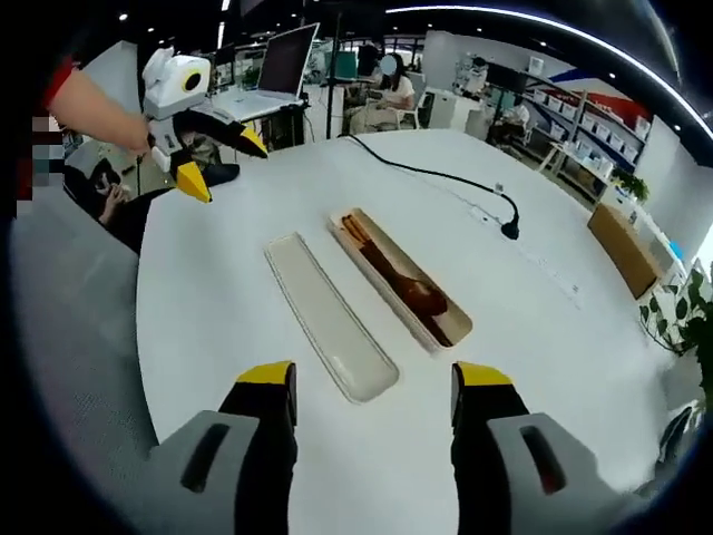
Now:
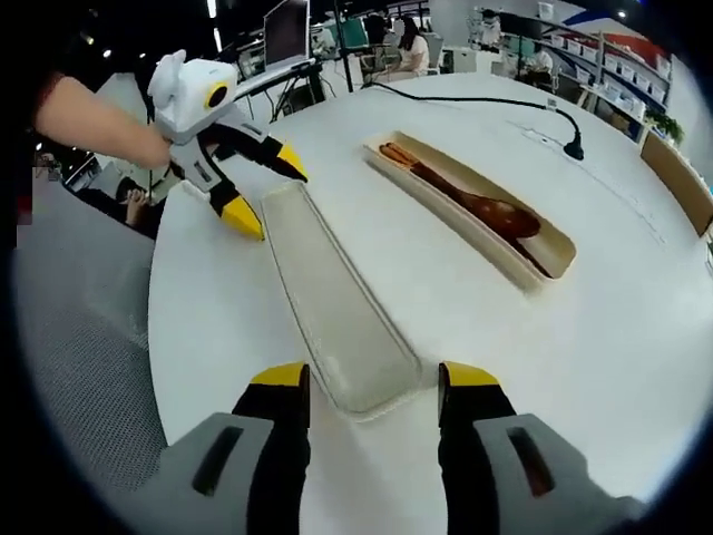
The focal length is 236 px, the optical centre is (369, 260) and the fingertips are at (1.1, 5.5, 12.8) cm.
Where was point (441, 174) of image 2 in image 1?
[385, 254]
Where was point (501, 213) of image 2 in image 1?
[420, 295]
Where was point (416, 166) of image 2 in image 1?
[366, 243]
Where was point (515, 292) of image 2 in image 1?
[423, 352]
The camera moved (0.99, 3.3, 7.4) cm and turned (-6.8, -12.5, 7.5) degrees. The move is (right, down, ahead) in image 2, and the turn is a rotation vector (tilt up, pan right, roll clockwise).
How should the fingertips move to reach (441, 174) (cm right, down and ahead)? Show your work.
Same point in image 1: (385, 254)
Lens distortion: too large to triangulate
Depth ≈ 21.2 cm
Right of the camera ≈ 7.1 cm
Down from the camera ≈ -8.4 cm
Offset = (right, down, depth) - fingertips = (7.1, -8.4, 21.2) - (1.1, 5.5, 12.8) = (6.0, -13.9, 8.4) cm
Would the fingertips close on that exact spot? no
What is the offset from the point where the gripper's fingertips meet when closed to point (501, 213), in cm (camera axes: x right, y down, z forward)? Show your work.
Same point in image 1: (420, 295)
Lens distortion: too large to triangulate
Depth ≈ 15.3 cm
Right of the camera ≈ 9.8 cm
Down from the camera ≈ -3.5 cm
Offset = (right, down, depth) - fingertips = (9.8, -3.5, 15.3) - (1.1, 5.5, 12.8) = (8.7, -9.0, 2.5) cm
Would the fingertips close on that exact spot? no
